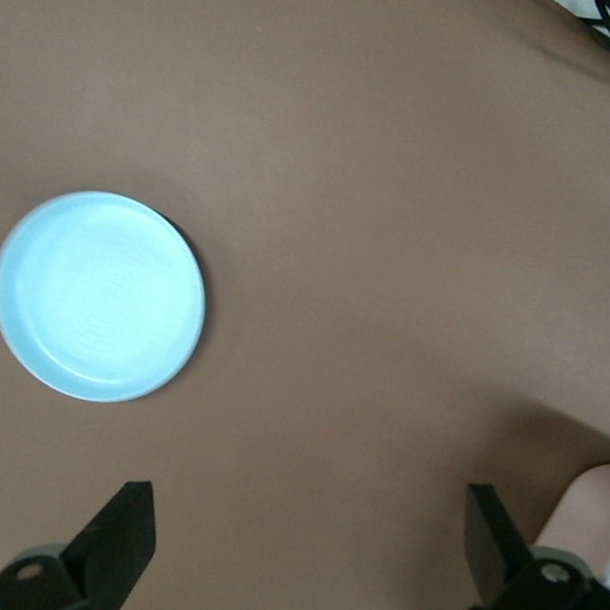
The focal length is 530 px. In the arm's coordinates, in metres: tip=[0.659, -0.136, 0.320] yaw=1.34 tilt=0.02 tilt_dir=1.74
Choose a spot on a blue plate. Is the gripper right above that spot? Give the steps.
Blue plate: pixel (100, 294)
Going straight down, the gripper lands at: (325, 352)
Error right in the picture ≈ -0.203 m
Error up in the picture ≈ 0.059 m
Picture right, in the arm's axes = (cos(yaw), sin(yaw)) = (cos(1.34), sin(1.34)) = (0.229, 0.973)
Picture up, in the arm's axes = (-sin(yaw), cos(yaw)) = (-0.973, 0.229)
Move = error right × picture right + error up × picture up = -0.203 × (0.229, 0.973) + 0.059 × (-0.973, 0.229) = (-0.104, -0.184) m
Target = tip + move = (0.659, -0.136) + (-0.104, -0.184) = (0.555, -0.320) m
Distance to move = √((-0.104)² + (-0.184)²) = 0.211 m
Lined up (within 0.02 m)? 0.211 ≥ 0.02, so no
